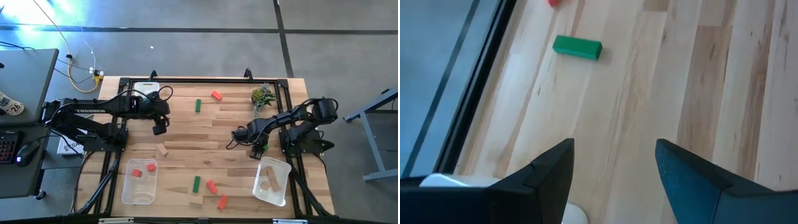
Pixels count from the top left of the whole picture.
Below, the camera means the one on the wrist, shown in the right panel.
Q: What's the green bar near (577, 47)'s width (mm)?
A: Somewhere near 28 millimetres.
